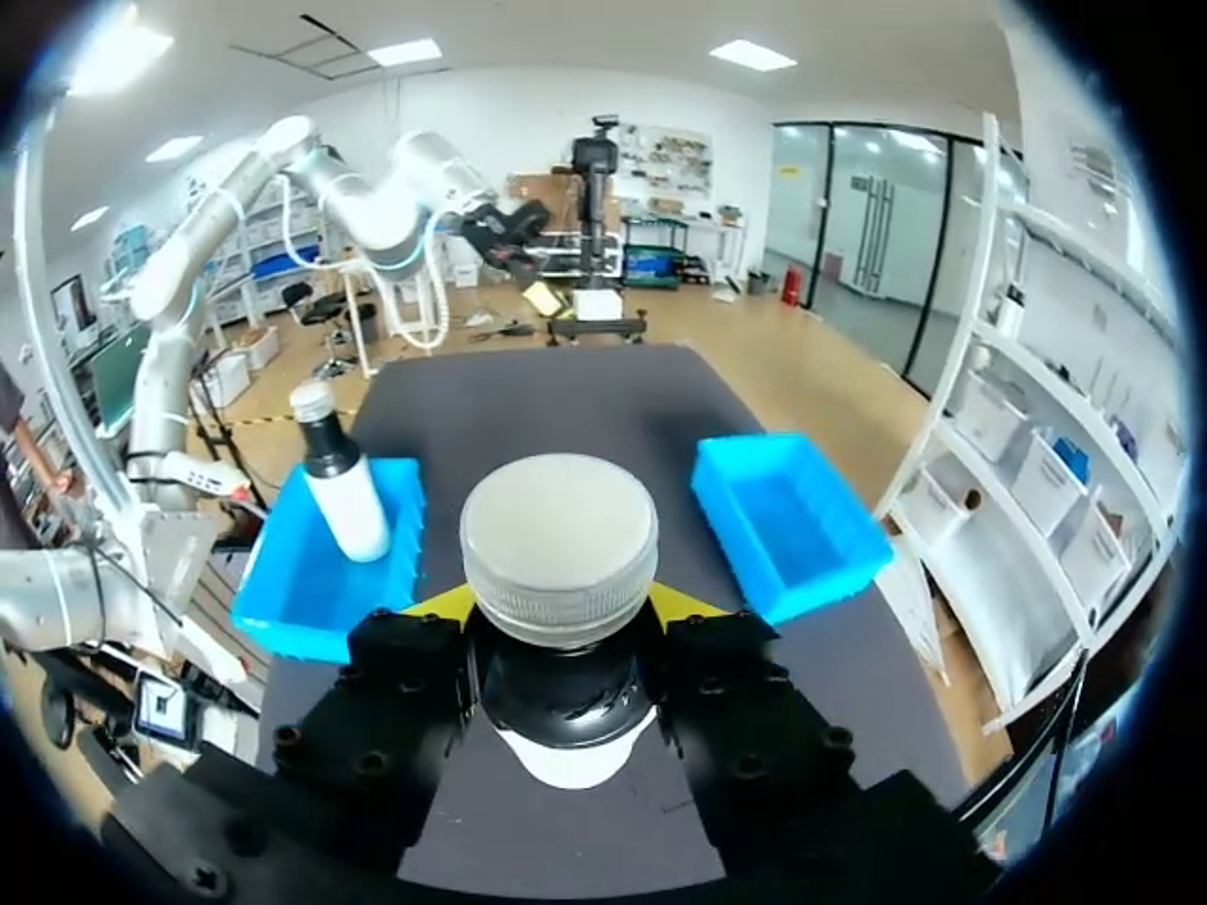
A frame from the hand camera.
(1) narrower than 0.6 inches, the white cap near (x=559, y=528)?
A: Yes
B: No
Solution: B
